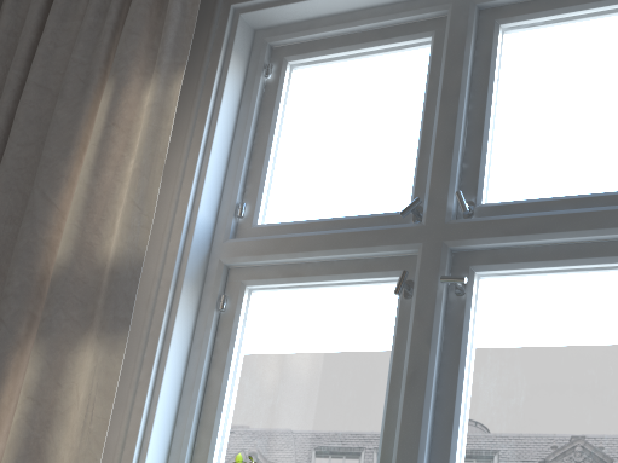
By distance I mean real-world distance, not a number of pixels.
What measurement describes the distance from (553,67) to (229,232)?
0.76 m

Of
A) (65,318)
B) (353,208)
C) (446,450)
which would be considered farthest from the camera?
(353,208)

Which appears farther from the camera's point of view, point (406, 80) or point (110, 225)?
point (406, 80)

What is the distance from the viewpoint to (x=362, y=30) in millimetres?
2403

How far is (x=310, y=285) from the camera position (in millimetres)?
2212

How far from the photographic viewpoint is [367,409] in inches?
79.6

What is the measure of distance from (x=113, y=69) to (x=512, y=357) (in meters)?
0.99

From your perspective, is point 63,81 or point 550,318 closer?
point 550,318

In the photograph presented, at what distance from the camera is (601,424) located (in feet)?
5.84

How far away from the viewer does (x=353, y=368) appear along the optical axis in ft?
6.81

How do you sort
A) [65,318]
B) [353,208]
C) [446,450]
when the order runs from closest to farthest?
[446,450]
[65,318]
[353,208]

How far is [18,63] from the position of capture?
2397 mm

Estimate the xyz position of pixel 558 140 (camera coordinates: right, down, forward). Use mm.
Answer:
(483, -176, 2060)

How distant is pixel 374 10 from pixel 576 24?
46cm

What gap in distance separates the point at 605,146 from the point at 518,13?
377 millimetres

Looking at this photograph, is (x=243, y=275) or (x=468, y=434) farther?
(x=243, y=275)

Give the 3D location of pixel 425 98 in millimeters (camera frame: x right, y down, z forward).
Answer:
(243, -278, 2241)

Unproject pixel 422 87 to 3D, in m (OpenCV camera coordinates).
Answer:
(0.24, -0.31, 2.28)

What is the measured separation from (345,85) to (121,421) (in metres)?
0.88

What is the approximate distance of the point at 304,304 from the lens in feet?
7.22

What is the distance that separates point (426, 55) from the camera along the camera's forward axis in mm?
2316

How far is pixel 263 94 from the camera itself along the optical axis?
248cm

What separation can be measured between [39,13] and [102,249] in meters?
0.68
